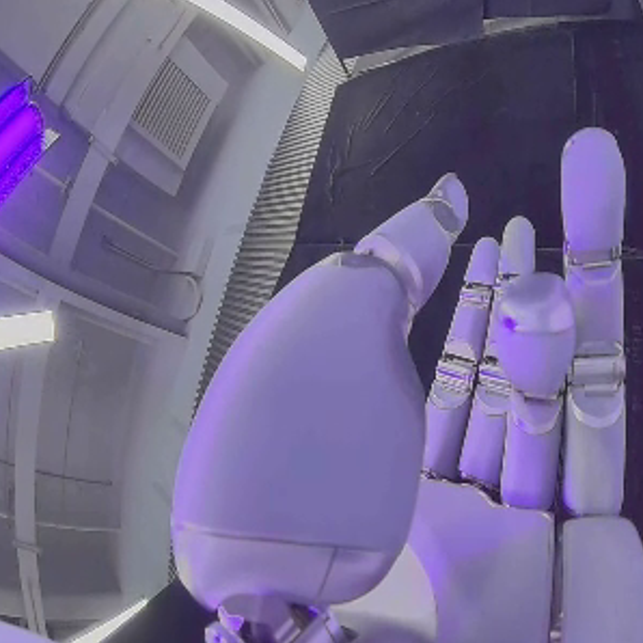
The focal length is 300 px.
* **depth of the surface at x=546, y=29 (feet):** 2.4
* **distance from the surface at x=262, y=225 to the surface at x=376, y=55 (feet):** 3.1
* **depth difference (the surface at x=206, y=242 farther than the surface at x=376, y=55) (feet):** 1.4
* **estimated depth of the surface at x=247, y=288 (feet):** 4.6
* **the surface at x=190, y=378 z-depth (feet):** 5.0
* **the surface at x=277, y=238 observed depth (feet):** 4.4
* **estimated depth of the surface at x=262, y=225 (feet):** 4.8
